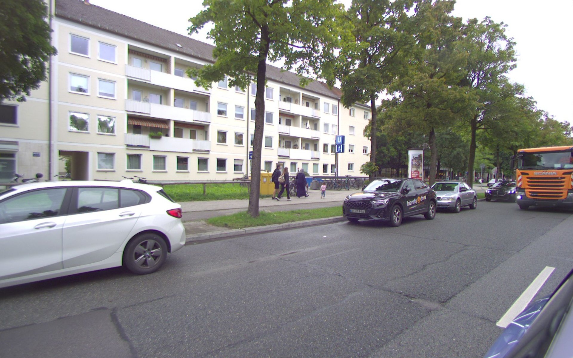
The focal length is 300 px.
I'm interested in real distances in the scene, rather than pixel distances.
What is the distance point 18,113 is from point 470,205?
30.0m

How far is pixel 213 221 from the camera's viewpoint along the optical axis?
885 cm

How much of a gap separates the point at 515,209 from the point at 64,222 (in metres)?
17.7

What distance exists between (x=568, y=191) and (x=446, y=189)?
505 cm

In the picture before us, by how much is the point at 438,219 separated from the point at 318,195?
8.31 m

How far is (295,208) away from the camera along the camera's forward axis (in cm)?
1259

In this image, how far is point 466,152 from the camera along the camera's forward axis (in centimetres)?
5000

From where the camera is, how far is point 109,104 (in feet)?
81.3

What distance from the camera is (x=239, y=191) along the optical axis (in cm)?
1600

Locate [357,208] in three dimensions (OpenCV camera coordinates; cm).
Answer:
(242, 103, 958)

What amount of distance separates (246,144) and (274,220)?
2577cm

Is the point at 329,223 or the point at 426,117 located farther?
the point at 426,117

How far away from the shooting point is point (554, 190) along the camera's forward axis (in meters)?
13.6

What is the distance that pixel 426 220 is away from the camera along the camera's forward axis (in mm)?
10870

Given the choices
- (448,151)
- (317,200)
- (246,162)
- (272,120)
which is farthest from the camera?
(448,151)

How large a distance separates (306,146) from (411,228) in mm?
36537

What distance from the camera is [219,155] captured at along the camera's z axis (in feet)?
104

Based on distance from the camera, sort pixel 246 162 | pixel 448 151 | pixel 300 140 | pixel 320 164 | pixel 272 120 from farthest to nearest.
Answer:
pixel 448 151 → pixel 320 164 → pixel 300 140 → pixel 272 120 → pixel 246 162

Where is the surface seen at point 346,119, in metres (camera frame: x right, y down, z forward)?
(10.25, -8.62, 47.19)

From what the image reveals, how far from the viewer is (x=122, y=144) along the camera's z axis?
2553 centimetres

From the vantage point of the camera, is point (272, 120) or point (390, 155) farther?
point (390, 155)

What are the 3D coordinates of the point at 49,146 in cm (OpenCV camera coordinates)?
(-1744, -207, 2215)

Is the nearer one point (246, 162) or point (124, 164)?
point (124, 164)
